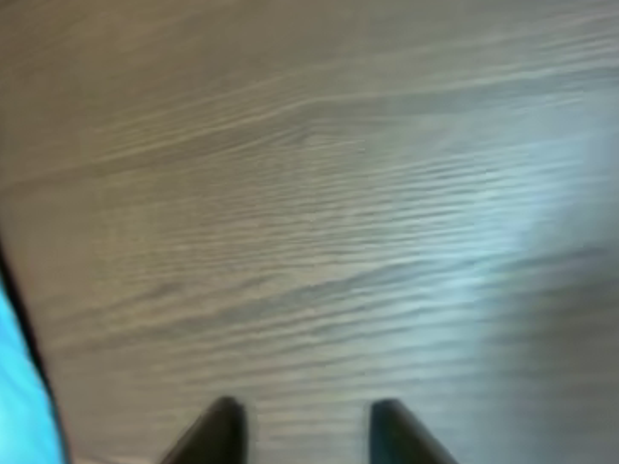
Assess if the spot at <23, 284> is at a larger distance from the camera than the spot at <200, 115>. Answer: yes
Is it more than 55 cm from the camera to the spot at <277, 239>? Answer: no
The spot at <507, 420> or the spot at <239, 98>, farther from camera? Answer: the spot at <239, 98>
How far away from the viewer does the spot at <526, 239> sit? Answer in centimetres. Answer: 29.0 cm
